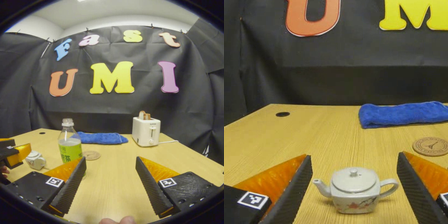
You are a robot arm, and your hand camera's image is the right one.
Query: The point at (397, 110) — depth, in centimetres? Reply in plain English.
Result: In this image, the depth of the point at (397, 110) is roughly 54.6 cm.
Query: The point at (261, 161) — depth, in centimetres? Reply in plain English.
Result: In this image, the depth of the point at (261, 161) is roughly 32.8 cm.
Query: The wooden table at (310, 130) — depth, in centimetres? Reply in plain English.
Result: In this image, the depth of the wooden table at (310, 130) is roughly 49.5 cm.
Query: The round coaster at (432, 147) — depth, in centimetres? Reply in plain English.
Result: In this image, the depth of the round coaster at (432, 147) is roughly 33.7 cm.
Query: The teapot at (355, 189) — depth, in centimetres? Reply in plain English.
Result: In this image, the depth of the teapot at (355, 189) is roughly 17.2 cm.
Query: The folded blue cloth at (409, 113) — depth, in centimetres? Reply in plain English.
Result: In this image, the depth of the folded blue cloth at (409, 113) is roughly 50.9 cm.
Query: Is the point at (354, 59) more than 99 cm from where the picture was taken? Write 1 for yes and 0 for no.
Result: 0
